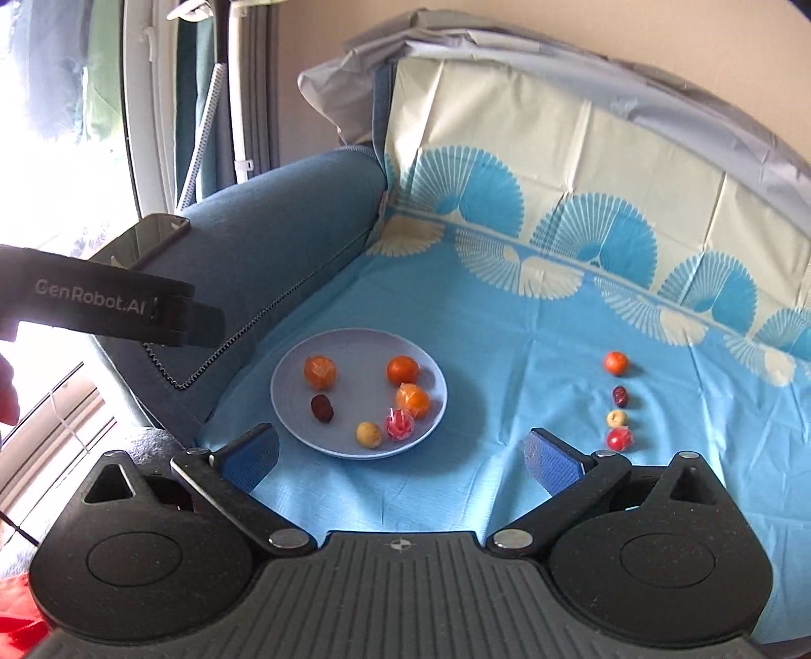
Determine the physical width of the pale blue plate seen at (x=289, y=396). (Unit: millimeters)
195
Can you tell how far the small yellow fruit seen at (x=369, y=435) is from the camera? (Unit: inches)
14.3
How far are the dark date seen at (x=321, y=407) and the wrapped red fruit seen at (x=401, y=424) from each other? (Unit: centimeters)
8.6
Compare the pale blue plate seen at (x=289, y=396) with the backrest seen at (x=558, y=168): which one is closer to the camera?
pale blue plate
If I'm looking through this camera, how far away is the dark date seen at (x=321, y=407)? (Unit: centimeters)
38.7
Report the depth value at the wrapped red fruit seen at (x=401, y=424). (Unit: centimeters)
37.2
